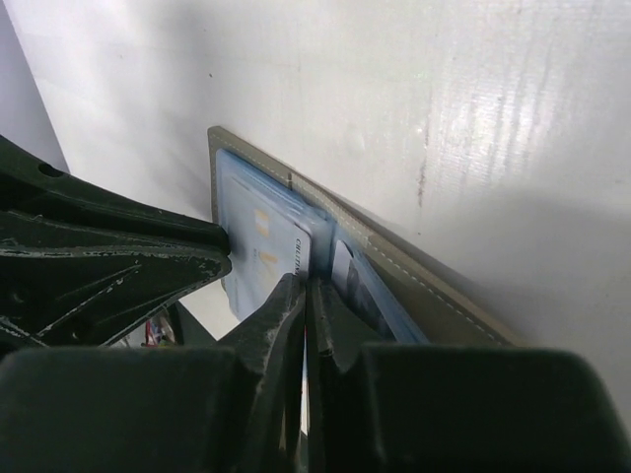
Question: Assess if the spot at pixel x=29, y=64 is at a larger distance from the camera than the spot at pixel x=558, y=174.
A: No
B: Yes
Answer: B: Yes

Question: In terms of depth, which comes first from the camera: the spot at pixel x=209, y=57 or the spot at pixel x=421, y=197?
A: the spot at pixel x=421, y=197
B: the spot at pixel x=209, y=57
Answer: A: the spot at pixel x=421, y=197

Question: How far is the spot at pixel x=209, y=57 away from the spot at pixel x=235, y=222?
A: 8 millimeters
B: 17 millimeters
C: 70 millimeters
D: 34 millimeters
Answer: C: 70 millimeters

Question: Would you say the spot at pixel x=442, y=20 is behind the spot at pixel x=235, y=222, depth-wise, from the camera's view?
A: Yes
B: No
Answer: B: No

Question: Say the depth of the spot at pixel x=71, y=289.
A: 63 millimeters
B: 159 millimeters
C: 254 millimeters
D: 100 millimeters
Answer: B: 159 millimeters

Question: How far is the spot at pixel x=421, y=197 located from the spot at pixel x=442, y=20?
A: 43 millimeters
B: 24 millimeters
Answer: A: 43 millimeters

